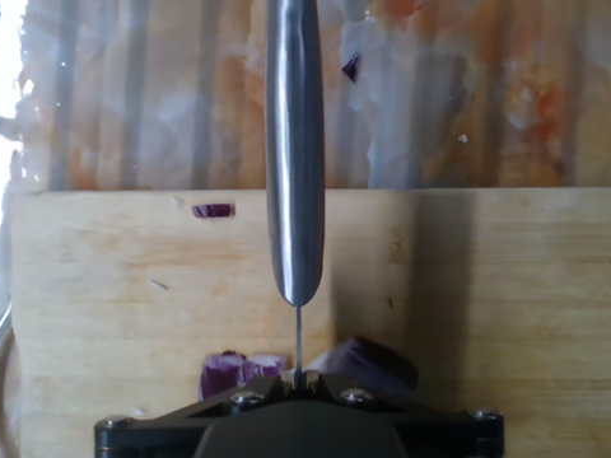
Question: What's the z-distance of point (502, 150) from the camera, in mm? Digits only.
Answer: 311

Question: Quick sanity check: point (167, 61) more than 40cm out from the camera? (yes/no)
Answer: No.

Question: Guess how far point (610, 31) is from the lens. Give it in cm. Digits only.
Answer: 30.7

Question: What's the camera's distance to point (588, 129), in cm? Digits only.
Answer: 30.9

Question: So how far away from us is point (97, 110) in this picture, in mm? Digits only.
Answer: 324

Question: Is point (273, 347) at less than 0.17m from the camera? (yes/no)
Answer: No.

